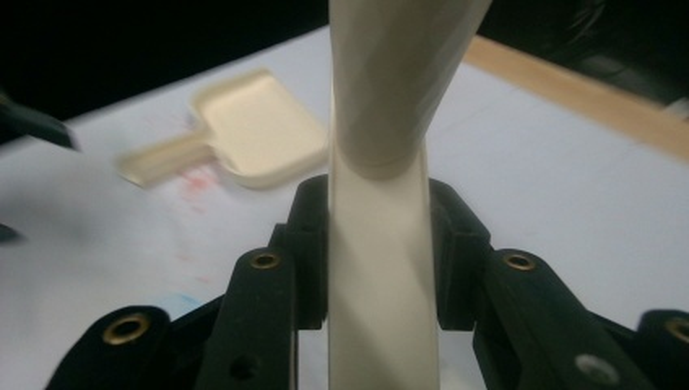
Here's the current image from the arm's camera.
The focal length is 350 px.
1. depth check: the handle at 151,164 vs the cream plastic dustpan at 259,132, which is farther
cream plastic dustpan
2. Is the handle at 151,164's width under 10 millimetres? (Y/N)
N
